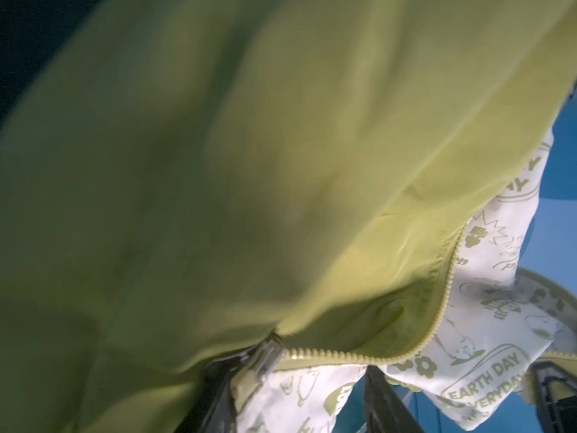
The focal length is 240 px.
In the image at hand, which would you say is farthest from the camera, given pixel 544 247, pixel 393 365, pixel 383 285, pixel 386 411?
pixel 544 247

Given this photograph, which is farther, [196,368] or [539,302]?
[539,302]

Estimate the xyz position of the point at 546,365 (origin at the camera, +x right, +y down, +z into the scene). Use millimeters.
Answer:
(214, 114, 182)

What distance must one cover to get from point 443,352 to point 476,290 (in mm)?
68

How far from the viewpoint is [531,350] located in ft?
0.587

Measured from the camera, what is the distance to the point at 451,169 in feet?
0.305

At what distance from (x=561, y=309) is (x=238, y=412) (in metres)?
0.294

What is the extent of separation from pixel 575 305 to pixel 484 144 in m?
0.247

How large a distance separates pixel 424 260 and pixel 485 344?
135 millimetres

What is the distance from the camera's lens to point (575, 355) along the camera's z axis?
0.171 meters

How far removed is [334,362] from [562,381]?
0.739 feet

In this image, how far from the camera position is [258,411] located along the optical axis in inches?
3.22

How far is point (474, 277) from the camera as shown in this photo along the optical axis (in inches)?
8.55

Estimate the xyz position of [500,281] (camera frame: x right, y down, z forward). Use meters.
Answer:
(0.200, 0.057, 0.216)

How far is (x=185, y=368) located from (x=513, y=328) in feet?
0.852

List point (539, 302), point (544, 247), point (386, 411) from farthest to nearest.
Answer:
point (544, 247)
point (539, 302)
point (386, 411)

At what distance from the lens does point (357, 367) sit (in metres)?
0.121

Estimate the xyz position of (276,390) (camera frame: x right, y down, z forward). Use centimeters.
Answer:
(-0.5, 6.4, 9.2)

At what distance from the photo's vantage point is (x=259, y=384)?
0.083 meters

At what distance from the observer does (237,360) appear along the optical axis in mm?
82

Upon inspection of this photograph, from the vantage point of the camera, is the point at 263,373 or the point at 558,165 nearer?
the point at 263,373

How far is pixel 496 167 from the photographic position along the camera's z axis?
88mm

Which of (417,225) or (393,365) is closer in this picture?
(417,225)
